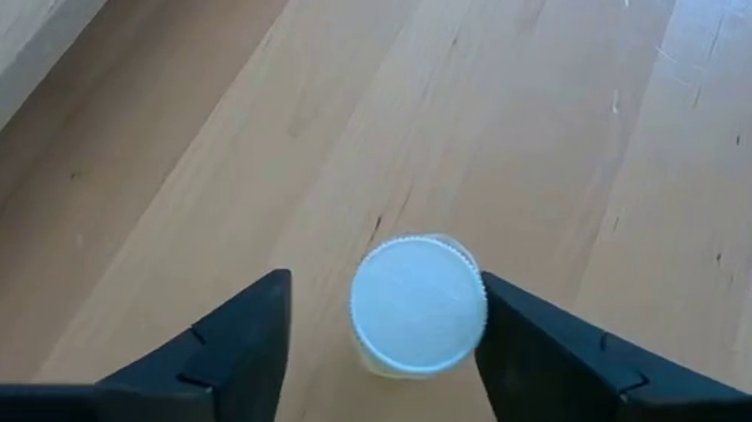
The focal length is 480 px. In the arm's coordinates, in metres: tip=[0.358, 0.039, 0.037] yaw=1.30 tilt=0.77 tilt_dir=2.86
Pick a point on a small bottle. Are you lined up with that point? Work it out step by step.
Small bottle: pixel (418, 308)
Spot straight below the gripper: (380, 299)
Gap right in the picture ≈ 0.007 m
Gap up in the picture ≈ -0.006 m
Picture right, in the arm's axes = (cos(yaw), sin(yaw)) = (cos(1.30), sin(1.30)) = (0.267, 0.964)
Picture up, in the arm's axes = (-sin(yaw), cos(yaw)) = (-0.964, 0.267)
Move = gap right × picture right + gap up × picture up = 0.007 × (0.267, 0.964) + (-0.006) × (-0.964, 0.267) = (0.008, 0.005) m
New position = tip + move = (0.358, 0.039) + (0.008, 0.005) = (0.366, 0.044) m
Length of the move = √(0.008² + 0.005²) = 0.009 m
Lined up (within 0.02 m)? 0.009 < 0.02, so yes
